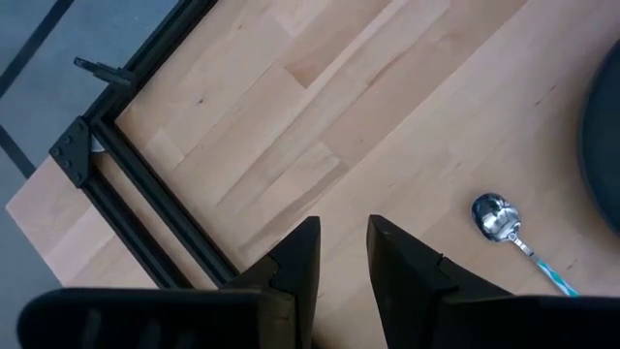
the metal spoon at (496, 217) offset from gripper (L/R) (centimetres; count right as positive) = 15.6
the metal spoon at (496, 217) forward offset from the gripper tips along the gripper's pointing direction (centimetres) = 15.8
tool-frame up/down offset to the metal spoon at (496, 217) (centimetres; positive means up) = -7.6
